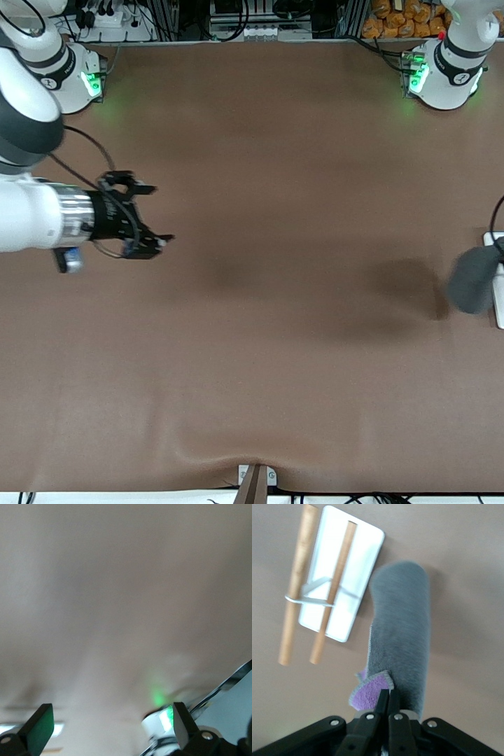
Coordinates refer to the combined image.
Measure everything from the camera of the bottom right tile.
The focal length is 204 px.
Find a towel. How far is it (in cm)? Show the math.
Pixel: (402, 630)
Endpoints: (370, 634), (429, 641)
Size in the image = sqrt((429 - 370)^2 + (641 - 634)^2) = 59 px
Real size: about 5.6 cm
Depth = focal length * real size / size in the image = 204 * 5.6 / 59 = 19.4 cm
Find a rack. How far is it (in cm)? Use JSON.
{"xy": [356, 562], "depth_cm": 36.8}
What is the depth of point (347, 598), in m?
0.40
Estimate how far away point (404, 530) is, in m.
0.34
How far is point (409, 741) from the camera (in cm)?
9.0
